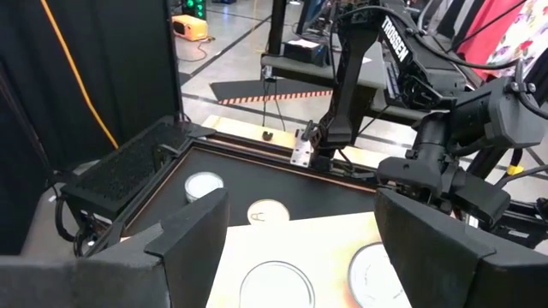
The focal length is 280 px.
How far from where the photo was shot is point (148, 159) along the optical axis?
1.126 meters

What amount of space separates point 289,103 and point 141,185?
2.312 m

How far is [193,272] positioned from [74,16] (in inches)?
71.62

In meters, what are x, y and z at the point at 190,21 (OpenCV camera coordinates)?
(-1.376, -2.176, 4.427)

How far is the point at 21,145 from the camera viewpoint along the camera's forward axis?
140.3 cm

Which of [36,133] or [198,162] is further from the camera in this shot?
[36,133]

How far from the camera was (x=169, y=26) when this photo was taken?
1.643m

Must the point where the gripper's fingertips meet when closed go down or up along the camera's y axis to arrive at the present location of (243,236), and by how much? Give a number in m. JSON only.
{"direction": "down", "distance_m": 0.097}

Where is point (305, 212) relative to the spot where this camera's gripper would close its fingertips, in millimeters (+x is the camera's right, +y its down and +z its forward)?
(58, 112, 546)

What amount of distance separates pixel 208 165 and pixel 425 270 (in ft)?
2.313

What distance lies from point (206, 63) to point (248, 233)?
12.340 ft

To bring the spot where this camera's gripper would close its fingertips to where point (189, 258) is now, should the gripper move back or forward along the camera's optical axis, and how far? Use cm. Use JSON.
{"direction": "back", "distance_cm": 4.0}

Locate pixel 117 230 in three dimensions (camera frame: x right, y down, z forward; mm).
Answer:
(-306, 142, 531)

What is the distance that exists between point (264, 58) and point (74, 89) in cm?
118.8

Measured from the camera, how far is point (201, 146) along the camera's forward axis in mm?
800

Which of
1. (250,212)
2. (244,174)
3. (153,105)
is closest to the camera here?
(250,212)

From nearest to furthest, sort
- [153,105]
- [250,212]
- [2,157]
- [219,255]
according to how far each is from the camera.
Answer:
1. [219,255]
2. [250,212]
3. [2,157]
4. [153,105]

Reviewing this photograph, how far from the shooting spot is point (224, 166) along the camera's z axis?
750 millimetres

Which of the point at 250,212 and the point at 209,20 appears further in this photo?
the point at 209,20

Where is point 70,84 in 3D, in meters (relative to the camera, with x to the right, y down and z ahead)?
(-1.137, -0.403, 1.518)

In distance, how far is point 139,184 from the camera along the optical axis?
3.319 ft

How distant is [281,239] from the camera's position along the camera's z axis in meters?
0.407

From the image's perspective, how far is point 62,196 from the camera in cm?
97.4

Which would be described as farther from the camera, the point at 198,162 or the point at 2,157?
the point at 2,157

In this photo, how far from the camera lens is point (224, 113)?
9.153 ft

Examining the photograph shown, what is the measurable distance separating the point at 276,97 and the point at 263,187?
2.618 meters

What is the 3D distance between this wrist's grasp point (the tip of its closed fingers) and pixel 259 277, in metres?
0.281
